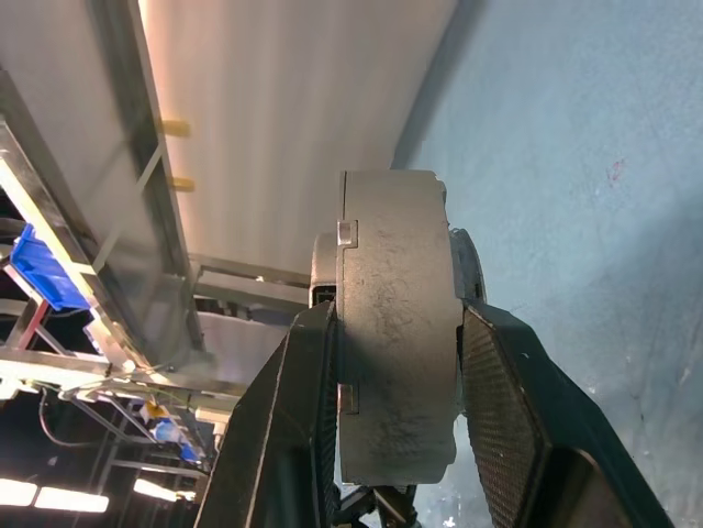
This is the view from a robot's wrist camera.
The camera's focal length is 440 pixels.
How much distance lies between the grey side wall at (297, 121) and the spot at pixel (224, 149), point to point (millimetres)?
151 millimetres
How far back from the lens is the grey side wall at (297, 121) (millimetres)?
752 millimetres
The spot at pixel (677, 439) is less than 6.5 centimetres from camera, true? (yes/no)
no
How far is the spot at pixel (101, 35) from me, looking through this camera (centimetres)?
50.5 centimetres
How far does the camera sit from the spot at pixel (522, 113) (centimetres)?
31.6 centimetres
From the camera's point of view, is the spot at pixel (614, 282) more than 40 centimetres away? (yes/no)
no
